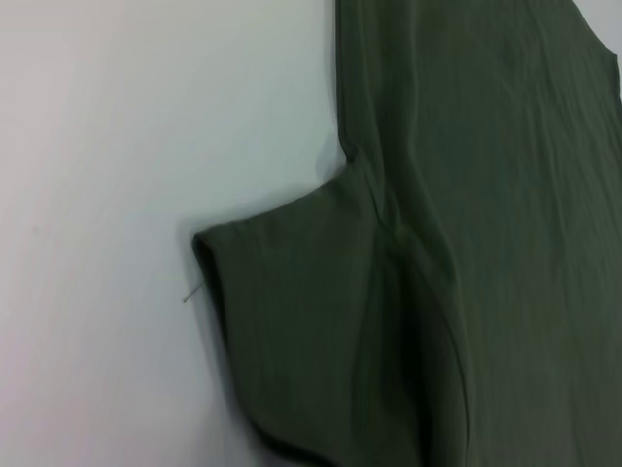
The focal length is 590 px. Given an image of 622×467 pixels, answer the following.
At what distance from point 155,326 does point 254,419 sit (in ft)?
0.148

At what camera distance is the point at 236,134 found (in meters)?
0.218

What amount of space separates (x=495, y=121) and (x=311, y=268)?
24.2 cm

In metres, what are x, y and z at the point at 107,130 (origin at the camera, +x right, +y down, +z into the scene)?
(-0.059, -0.031, 0.177)

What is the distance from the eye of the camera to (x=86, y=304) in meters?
0.158

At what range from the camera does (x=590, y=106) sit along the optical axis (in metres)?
0.609

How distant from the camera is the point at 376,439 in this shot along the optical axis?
230mm

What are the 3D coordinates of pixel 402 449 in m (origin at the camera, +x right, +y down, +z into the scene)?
(0.039, 0.085, 0.238)

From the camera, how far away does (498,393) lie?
304 millimetres

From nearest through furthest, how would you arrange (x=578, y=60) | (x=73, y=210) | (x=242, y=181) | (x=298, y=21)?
(x=73, y=210) → (x=242, y=181) → (x=298, y=21) → (x=578, y=60)

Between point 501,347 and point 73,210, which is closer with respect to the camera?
point 73,210

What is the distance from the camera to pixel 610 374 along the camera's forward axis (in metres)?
0.433

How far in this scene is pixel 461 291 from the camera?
0.986 ft

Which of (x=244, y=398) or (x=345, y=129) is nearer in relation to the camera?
(x=244, y=398)

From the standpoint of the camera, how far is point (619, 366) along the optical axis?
1.481 feet

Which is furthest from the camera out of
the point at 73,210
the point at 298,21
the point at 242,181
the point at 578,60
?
the point at 578,60

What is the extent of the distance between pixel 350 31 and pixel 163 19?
0.119 m

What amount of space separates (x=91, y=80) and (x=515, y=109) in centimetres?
35.1

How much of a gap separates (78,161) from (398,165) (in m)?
0.166

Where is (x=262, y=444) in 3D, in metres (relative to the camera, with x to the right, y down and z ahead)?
(-0.013, 0.066, 0.188)

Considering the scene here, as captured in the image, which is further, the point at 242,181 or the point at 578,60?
the point at 578,60

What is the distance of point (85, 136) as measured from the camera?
171 mm

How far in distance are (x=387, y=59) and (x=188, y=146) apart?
0.158 metres
